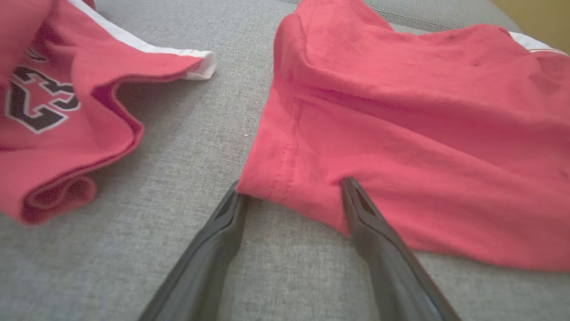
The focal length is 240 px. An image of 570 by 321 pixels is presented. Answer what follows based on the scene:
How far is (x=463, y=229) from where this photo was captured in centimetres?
9.4

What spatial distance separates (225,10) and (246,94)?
0.401 ft

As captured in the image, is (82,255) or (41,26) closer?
(82,255)

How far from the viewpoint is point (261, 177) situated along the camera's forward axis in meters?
0.088

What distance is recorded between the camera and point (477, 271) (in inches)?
3.45

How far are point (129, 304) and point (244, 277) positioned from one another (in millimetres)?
35

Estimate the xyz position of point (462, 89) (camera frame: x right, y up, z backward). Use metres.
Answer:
(0.123, 0.049, -0.158)

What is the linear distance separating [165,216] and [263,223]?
0.118 feet

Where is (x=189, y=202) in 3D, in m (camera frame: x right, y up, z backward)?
(-0.037, -0.016, -0.092)

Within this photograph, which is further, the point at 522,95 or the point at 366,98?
the point at 522,95

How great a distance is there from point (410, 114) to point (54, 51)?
176mm

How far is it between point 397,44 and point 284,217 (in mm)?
190

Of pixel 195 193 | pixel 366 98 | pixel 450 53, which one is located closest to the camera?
pixel 195 193

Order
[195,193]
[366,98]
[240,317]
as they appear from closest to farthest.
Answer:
[240,317]
[195,193]
[366,98]

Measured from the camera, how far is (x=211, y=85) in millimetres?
134

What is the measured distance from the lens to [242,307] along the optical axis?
74mm

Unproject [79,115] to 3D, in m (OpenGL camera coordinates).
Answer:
(-0.090, 0.020, -0.105)

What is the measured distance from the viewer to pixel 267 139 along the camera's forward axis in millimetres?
99

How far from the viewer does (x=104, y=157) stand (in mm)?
81

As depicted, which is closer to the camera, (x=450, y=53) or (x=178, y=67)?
(x=178, y=67)

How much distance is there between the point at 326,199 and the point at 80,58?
11.9 cm

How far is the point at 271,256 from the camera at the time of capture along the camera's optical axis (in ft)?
0.274

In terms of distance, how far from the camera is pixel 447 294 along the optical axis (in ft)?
0.267
